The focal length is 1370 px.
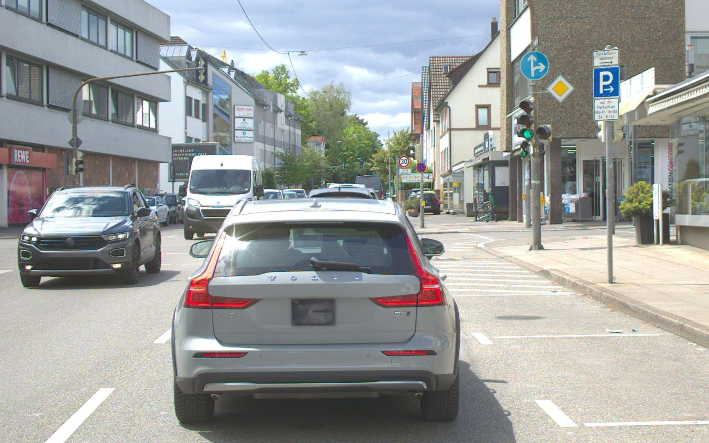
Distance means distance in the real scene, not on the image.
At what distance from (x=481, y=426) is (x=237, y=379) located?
204 cm

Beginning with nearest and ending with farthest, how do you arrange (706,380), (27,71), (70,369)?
(706,380)
(70,369)
(27,71)

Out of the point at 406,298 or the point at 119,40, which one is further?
the point at 119,40

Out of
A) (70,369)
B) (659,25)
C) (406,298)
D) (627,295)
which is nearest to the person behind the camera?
(406,298)

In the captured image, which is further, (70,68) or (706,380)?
(70,68)

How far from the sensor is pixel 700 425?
903 cm

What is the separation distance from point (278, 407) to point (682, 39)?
39.5m

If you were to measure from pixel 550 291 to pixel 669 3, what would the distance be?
28.0 meters

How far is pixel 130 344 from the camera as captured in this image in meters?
13.8

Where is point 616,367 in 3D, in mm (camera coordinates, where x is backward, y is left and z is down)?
(-11853, -2260, 1252)

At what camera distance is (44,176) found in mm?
59221

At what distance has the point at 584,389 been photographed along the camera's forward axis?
10.6 meters

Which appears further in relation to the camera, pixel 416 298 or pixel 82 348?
pixel 82 348

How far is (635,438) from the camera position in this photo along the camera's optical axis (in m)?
8.58

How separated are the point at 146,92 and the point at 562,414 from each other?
6867 centimetres

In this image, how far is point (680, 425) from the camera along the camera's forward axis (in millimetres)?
9074

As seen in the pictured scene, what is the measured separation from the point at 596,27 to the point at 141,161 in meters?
35.6

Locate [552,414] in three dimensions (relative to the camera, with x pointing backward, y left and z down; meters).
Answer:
(-9.57, -1.38, 1.33)

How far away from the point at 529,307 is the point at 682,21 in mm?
30437

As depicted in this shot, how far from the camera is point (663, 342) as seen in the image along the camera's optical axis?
537 inches

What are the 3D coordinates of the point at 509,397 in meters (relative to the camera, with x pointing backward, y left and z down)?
(-10.27, -1.16, 1.31)

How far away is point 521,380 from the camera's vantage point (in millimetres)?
11074

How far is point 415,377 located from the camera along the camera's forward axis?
26.1 feet
